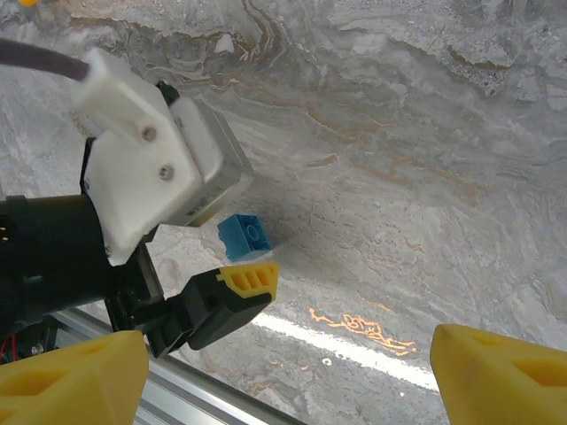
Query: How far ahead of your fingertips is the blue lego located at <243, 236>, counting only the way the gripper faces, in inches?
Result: In the pointing direction, the distance still to close between the jaws and the blue lego located at <243, 236> is 6 inches.
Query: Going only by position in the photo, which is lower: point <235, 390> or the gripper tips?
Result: In the photo, point <235, 390> appears lower than the gripper tips.
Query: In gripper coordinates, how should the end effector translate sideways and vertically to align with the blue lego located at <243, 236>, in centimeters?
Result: Aligning the claw with the blue lego located at <243, 236> in the gripper frame takes 3 centimeters left and 5 centimeters down.
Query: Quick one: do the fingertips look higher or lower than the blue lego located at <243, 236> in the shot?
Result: The fingertips are lower in the shot.
